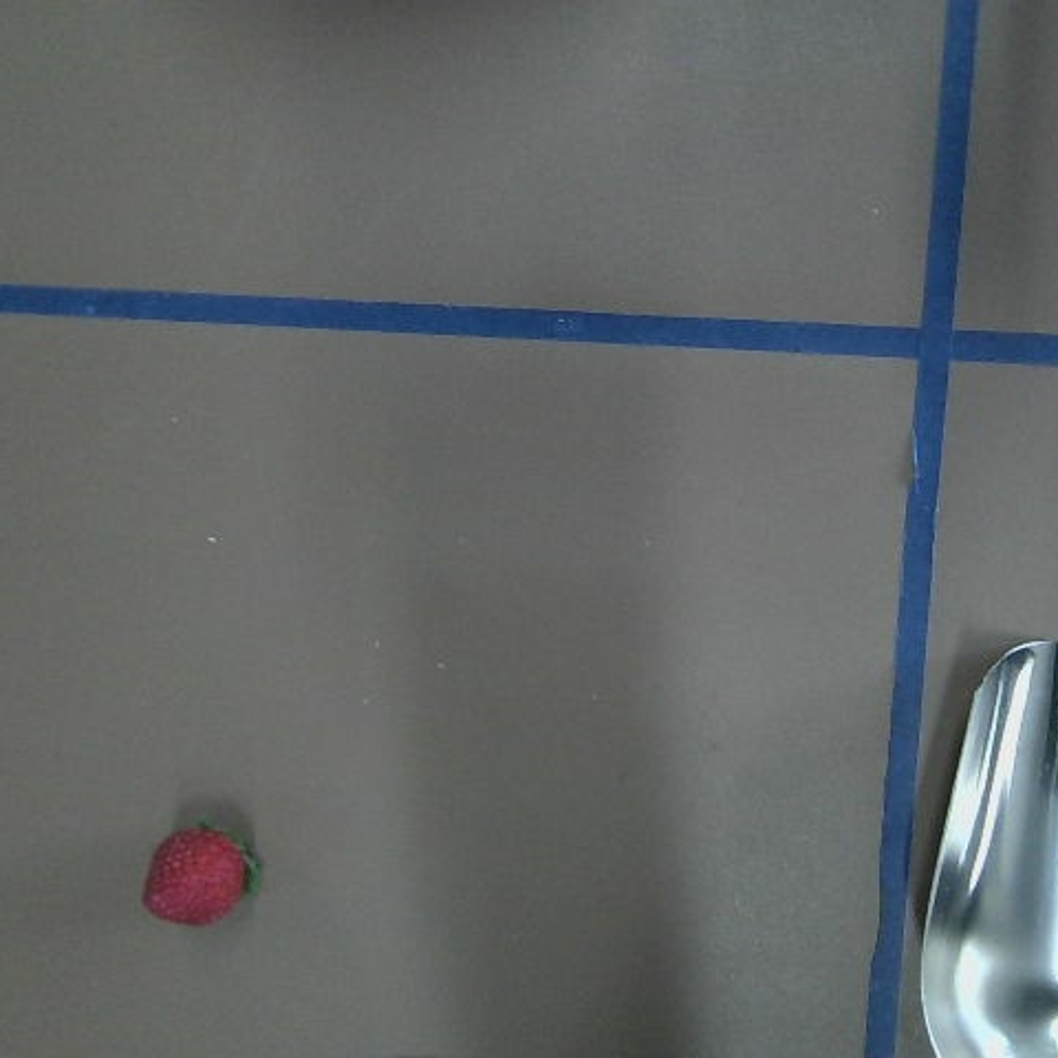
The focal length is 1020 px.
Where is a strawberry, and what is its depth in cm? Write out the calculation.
Pixel: (206, 869)
Endpoints: (153, 863), (255, 892)
Size in pixels = √((255 − 153)² + (892 − 863)²) = 106 px
Actual size ≈ 3.7 cm
Distance from the camera = focal length × actual size / size in pixels = 1020 × 3.7 / 106 = 35.6 cm
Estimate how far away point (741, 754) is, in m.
0.34
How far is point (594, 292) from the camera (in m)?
0.34
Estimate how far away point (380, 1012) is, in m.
0.36
